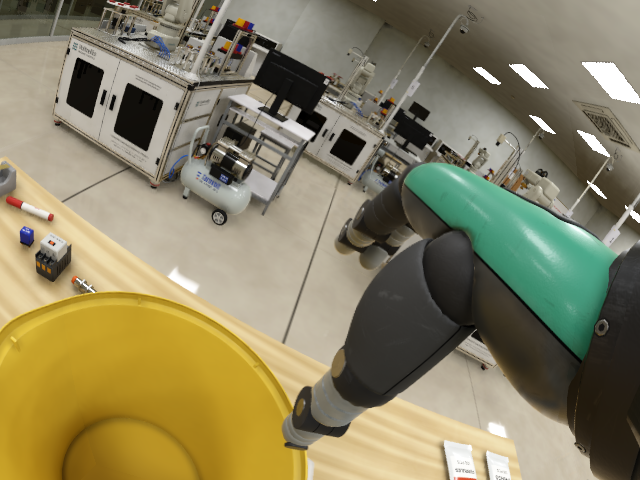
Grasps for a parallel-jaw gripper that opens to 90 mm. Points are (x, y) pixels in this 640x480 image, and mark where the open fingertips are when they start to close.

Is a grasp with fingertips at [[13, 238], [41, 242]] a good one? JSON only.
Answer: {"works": true}

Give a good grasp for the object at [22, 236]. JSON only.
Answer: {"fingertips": [[16, 240], [38, 239]]}

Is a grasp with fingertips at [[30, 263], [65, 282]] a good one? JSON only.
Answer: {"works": false, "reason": "misses"}

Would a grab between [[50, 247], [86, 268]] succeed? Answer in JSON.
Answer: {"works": false, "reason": "finger_hits_object"}

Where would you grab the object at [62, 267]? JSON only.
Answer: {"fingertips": [[37, 243], [70, 265]]}

